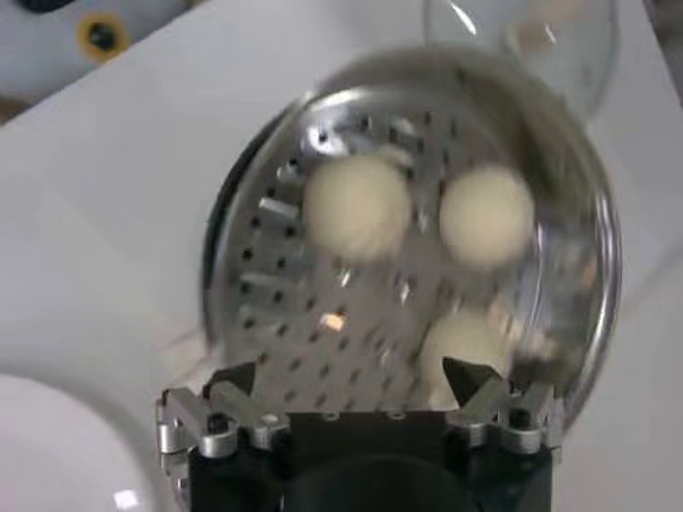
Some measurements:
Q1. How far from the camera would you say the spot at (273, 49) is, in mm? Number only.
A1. 464

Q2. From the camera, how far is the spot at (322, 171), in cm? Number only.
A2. 31

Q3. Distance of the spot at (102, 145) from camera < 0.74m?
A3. yes

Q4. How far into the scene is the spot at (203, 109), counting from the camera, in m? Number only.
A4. 0.44

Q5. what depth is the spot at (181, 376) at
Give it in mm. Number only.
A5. 444

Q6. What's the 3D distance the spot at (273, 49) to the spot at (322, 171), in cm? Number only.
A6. 22

